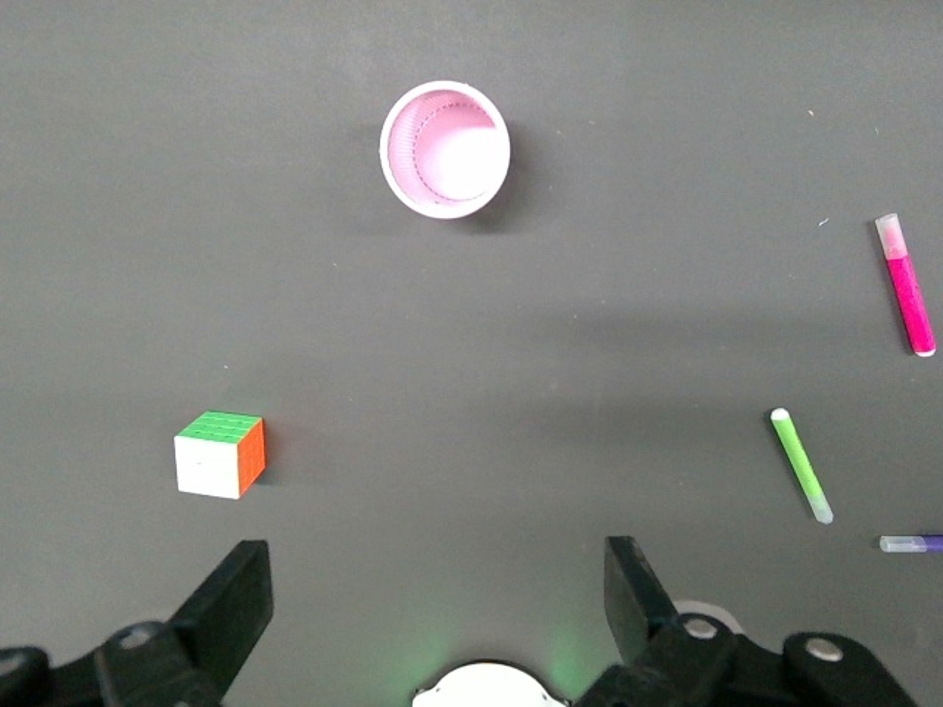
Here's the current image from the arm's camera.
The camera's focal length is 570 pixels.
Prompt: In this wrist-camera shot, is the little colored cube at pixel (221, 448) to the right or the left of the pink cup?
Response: Left

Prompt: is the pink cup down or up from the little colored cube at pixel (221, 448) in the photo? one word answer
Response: Up

